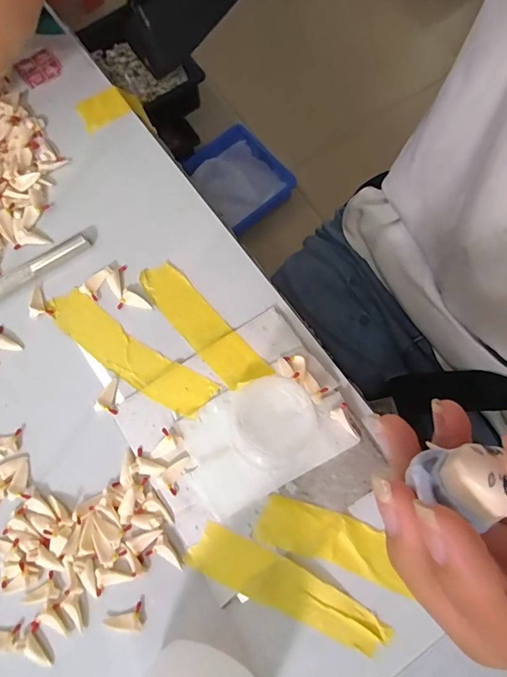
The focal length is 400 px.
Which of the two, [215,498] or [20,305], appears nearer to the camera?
[215,498]

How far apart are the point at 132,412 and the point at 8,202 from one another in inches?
5.11

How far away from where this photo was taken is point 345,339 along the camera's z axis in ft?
1.21

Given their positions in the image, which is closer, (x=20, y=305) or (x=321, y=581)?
(x=321, y=581)

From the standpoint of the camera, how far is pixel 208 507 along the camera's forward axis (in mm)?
163

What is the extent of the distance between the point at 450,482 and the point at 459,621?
32 millimetres

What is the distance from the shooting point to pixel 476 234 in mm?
226

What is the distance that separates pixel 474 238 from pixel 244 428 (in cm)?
16.7

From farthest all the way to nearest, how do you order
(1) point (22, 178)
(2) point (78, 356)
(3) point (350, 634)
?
(1) point (22, 178) > (2) point (78, 356) > (3) point (350, 634)

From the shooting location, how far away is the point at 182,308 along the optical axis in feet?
0.64

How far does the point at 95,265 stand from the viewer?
0.20 meters

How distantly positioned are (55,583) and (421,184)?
301mm

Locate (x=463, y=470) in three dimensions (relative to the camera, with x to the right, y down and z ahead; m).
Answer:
(0.053, 0.035, 0.099)

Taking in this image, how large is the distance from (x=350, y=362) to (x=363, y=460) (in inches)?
8.07

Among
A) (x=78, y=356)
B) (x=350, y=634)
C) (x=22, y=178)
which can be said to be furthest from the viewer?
(x=22, y=178)

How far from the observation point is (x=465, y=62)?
8.47 inches

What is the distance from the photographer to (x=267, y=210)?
41.83 inches

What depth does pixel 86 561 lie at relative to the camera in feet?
0.52

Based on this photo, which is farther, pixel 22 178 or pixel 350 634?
pixel 22 178

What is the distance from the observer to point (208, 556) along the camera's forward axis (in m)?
0.16

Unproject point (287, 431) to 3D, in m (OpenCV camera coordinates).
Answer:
(0.014, 0.042, 0.167)

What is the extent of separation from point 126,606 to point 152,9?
0.937 ft

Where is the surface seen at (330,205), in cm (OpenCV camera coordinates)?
(20.1, -33.1, 108.9)
